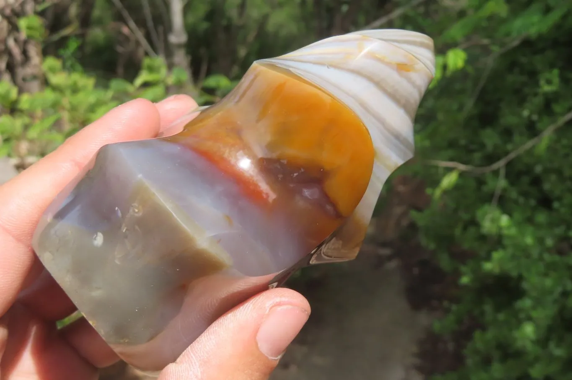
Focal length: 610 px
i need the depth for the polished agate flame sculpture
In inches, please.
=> 5.7
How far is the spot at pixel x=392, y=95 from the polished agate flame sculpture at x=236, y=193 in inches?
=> 2.0
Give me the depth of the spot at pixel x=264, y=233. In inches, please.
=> 5.7
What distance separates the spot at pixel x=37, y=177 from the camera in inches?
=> 7.1
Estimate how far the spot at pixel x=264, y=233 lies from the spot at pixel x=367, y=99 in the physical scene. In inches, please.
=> 1.7
